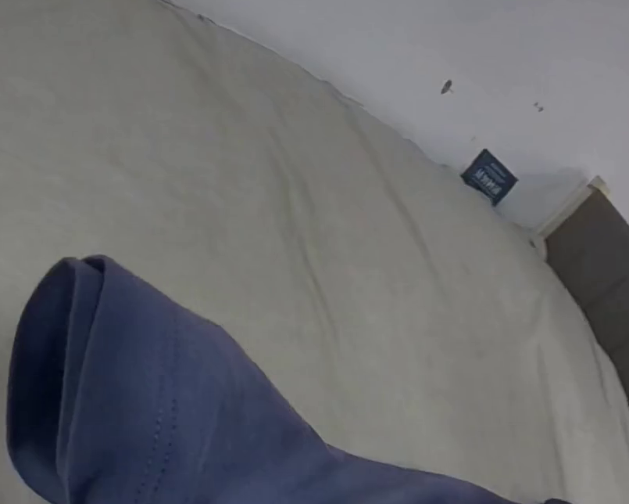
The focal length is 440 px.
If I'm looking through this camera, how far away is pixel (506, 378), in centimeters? 56 cm
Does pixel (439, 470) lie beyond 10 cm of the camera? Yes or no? Yes
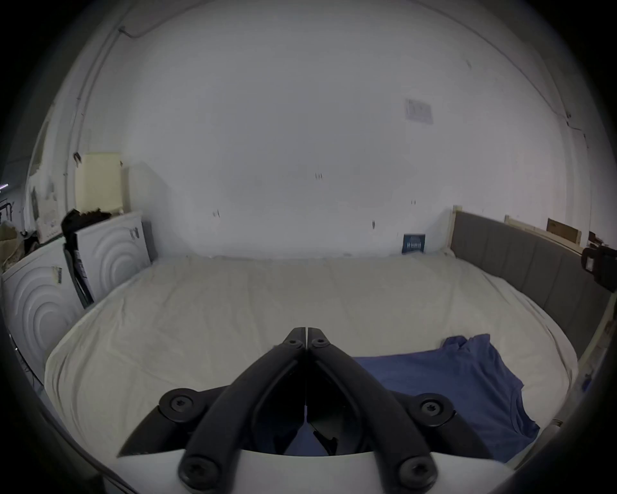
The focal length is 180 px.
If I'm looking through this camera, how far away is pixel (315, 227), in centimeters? 108 cm
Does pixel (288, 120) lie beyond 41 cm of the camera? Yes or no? Yes
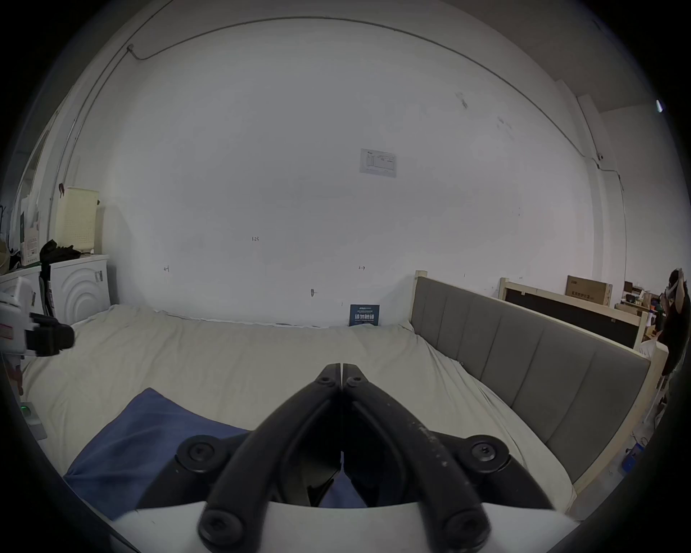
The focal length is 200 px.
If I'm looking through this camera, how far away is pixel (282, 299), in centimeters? 112 cm
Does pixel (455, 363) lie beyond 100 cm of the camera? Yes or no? No
